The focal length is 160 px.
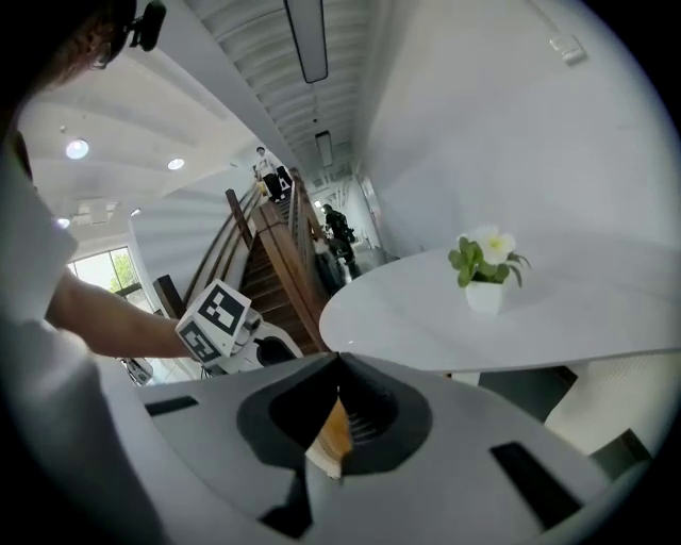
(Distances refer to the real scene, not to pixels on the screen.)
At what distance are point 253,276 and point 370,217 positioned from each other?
2.965 m

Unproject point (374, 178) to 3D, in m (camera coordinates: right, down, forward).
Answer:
(0.535, -1.643, 2.511)

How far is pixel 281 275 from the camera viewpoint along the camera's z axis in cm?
102.2

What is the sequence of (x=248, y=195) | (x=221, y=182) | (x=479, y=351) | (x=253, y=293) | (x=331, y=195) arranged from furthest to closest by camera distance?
(x=331, y=195)
(x=248, y=195)
(x=221, y=182)
(x=253, y=293)
(x=479, y=351)

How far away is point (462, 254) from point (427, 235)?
1635 millimetres

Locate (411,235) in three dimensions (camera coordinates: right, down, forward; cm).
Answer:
(93.1, -51.0, 206.0)

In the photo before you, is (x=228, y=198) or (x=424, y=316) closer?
(x=424, y=316)

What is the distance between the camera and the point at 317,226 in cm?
290.5

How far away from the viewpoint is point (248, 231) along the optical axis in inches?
113.56

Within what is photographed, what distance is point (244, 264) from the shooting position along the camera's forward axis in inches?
99.72

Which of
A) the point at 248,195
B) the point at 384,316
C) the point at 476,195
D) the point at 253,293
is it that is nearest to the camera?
the point at 384,316

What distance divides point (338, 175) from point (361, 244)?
206.7cm

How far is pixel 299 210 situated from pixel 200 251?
4.899 feet

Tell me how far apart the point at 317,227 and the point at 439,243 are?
213.2cm

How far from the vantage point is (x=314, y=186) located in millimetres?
4181

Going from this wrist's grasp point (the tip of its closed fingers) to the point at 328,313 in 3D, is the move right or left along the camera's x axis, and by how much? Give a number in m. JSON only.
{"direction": "left", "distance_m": 0.040}

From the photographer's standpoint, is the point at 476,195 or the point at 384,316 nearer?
the point at 384,316

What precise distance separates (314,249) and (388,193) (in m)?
1.435

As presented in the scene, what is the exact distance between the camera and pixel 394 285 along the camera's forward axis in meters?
0.494

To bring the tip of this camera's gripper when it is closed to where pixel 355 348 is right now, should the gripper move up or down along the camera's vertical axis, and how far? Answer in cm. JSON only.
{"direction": "down", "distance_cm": 9.7}

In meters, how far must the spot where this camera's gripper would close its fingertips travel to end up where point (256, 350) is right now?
0.170

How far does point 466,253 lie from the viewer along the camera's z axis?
21.1 centimetres

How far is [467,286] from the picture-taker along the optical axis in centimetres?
23.4

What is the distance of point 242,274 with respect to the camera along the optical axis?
2.385m

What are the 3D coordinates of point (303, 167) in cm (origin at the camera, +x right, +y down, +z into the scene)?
(-85.7, -230.1, 307.2)

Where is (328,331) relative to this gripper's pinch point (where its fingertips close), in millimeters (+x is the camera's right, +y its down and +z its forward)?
(-31, 97, 288)
